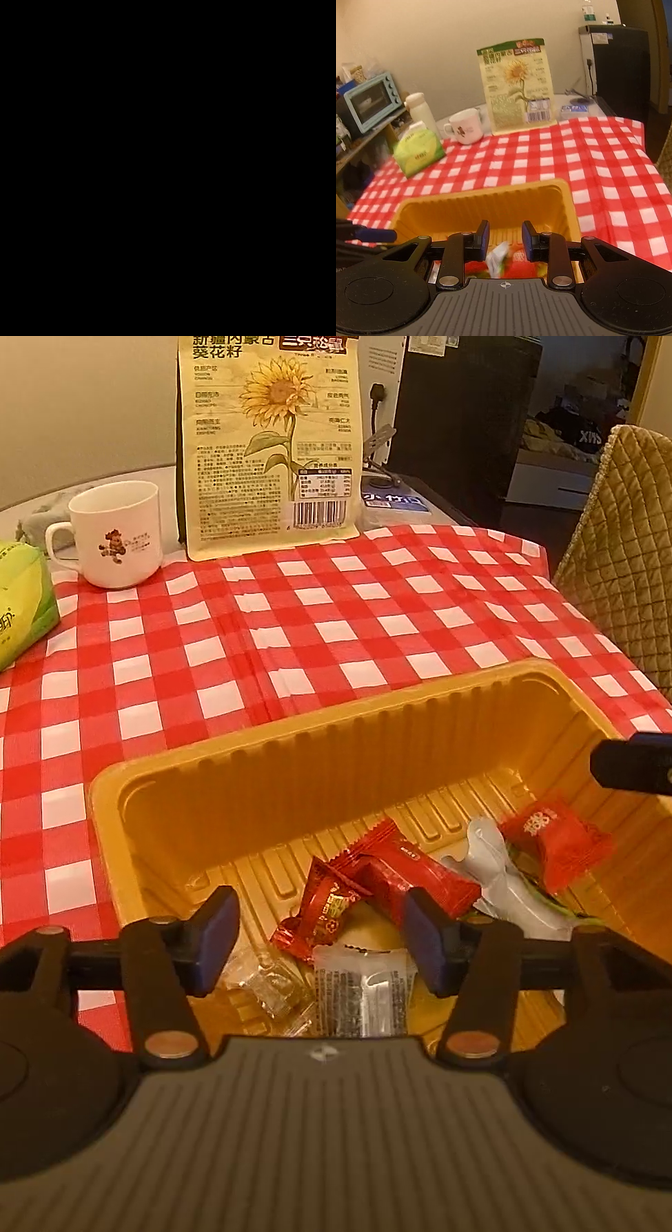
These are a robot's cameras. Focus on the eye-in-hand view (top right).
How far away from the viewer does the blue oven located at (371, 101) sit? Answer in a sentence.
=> Relative to the camera, the blue oven located at (371, 101) sits at a depth of 1036 millimeters.
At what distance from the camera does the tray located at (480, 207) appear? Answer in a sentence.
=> The tray located at (480, 207) sits 280 millimeters from the camera.
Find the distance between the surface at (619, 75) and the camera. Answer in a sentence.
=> The range from the camera to the surface at (619, 75) is 695 millimeters.
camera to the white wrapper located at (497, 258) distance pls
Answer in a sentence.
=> The depth at the white wrapper located at (497, 258) is 224 millimeters.
